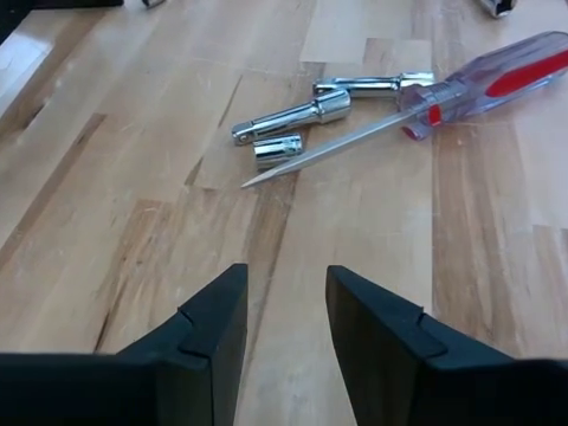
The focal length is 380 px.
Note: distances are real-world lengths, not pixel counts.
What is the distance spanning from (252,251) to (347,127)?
0.099m

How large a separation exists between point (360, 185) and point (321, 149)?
0.031 metres

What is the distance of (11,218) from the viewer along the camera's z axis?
208 mm

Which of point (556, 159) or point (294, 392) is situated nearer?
point (294, 392)

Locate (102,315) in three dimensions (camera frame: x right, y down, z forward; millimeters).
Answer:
(-85, 48, 172)

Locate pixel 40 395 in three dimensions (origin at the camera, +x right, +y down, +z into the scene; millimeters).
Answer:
(-23, 17, 33)

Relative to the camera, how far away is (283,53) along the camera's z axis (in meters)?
0.280

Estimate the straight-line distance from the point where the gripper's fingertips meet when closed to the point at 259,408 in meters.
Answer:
0.068

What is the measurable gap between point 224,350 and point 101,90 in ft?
0.867

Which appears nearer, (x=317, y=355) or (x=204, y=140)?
(x=317, y=355)

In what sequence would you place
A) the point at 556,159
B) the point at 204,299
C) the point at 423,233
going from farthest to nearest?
the point at 556,159
the point at 423,233
the point at 204,299

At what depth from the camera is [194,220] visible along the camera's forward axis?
20.0 cm

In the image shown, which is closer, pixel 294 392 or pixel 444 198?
pixel 294 392

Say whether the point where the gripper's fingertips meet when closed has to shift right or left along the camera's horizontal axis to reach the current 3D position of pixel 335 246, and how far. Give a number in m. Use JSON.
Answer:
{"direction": "right", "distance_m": 0.023}

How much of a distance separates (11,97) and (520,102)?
0.349m

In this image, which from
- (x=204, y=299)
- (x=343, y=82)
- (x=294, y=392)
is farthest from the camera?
(x=343, y=82)

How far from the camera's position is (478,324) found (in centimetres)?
16.3

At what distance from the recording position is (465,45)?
0.271 metres

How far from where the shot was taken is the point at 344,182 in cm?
20.9

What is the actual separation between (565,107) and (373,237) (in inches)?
5.67

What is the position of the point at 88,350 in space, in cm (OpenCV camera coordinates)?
(-8.7, 6.2, 16.3)

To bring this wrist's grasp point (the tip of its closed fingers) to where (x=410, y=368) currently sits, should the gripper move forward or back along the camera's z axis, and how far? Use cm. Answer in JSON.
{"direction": "back", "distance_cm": 4.8}

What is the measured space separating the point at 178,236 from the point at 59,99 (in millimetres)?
163

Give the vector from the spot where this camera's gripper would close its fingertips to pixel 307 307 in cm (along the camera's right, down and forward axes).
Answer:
(0.9, 2.1, 6.1)

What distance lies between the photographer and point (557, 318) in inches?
6.41

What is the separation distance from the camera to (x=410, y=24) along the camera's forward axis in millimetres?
291

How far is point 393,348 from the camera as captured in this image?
0.066m
